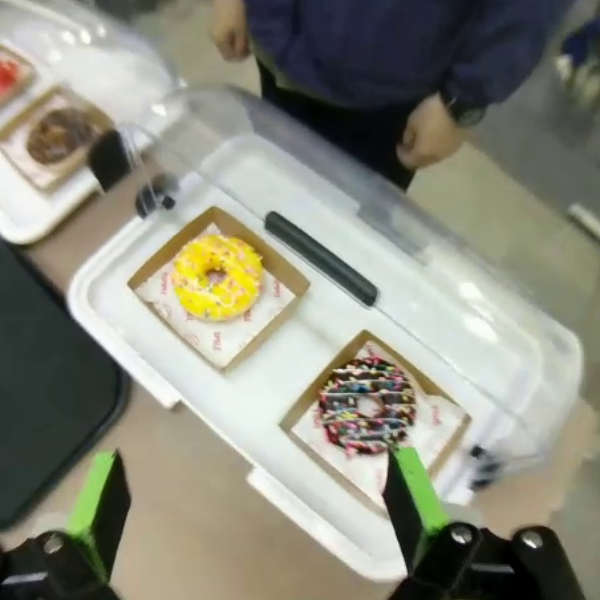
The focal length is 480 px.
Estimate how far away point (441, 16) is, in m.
0.464
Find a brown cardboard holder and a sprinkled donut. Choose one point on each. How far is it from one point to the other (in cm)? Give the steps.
Brown cardboard holder: at (214, 215), depth ≈ 51.5 cm
Sprinkled donut: at (373, 377), depth ≈ 43.7 cm
Gap in the image plane ≈ 23.0 cm
Depth gap = 51.5 - 43.7 = 7.8 cm
Total distance = sqrt(gap in the image plane^2 + depth gap^2) = sqrt(23.0^2 + 7.8^2) = 24.3 cm
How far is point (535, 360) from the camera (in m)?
0.325
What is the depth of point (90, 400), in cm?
45.9
